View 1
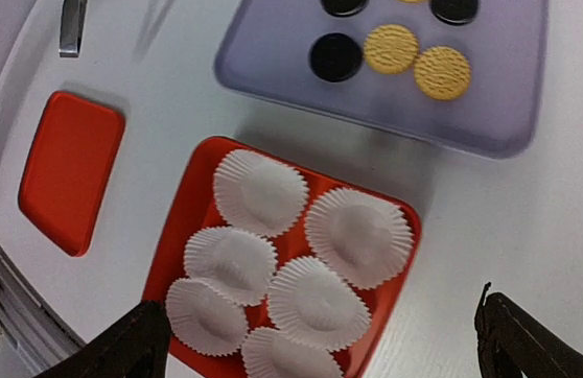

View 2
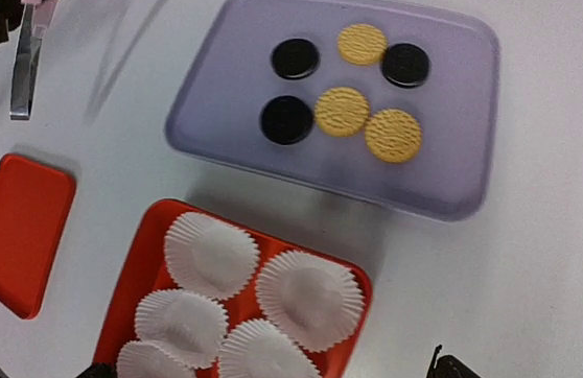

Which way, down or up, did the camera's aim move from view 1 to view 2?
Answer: up
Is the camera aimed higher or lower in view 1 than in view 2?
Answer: lower
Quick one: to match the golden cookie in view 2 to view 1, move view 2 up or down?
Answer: up
